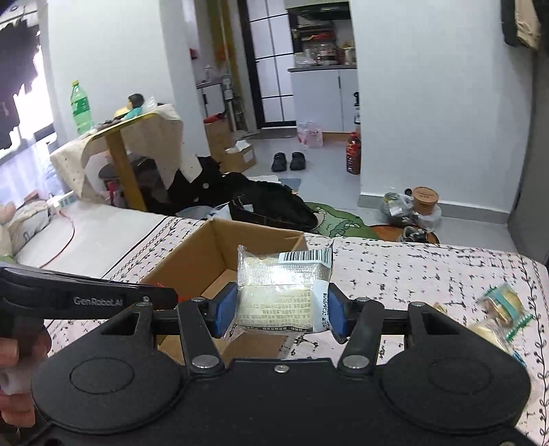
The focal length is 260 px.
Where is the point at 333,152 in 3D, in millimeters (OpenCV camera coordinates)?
(454, -638, 2138)

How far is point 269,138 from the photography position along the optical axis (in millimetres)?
2770

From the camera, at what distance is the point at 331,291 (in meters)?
0.120

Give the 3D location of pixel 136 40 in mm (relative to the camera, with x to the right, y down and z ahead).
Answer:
(-979, -1248, 1178)

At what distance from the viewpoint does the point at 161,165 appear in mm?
1216

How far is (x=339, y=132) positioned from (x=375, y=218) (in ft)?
4.616

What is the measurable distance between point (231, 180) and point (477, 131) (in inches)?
55.53

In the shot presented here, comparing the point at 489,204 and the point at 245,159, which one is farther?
the point at 245,159

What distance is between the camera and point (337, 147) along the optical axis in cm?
223.0

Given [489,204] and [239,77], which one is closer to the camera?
[489,204]

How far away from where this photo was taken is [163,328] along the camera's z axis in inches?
3.25

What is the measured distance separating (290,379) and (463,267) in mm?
379

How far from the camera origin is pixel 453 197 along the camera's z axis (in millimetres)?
1138

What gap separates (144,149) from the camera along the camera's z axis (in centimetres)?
118.3

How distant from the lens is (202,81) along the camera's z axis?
8.348 feet

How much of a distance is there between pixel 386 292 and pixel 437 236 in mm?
986

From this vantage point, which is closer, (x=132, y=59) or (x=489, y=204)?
(x=489, y=204)
